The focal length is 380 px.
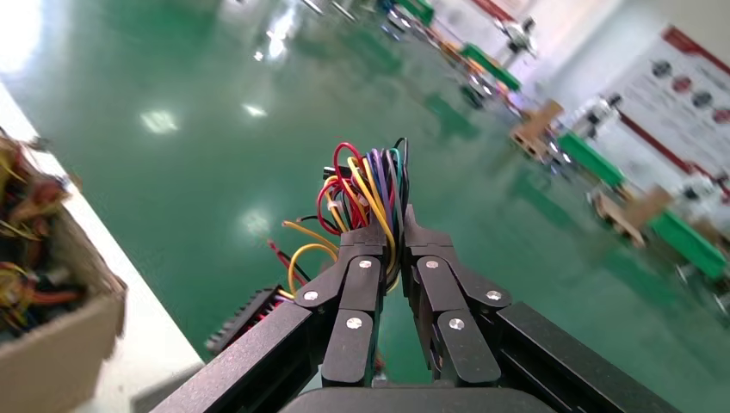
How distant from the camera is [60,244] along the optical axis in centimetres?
41.7

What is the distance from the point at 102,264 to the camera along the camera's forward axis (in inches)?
15.52

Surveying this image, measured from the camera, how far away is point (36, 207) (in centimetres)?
39.2

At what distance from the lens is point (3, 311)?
348 millimetres

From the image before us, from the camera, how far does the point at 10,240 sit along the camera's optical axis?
1.273 feet

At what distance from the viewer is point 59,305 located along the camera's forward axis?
1.275ft

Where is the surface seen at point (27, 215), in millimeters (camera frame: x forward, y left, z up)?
(390, 357, -5)

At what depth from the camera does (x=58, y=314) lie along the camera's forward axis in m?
0.385

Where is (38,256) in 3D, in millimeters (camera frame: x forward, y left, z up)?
(404, 358, -50)

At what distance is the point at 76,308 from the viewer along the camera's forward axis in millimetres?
399

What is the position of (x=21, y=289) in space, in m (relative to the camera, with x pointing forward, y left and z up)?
(0.361, 0.335, -0.077)

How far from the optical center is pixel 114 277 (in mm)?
392
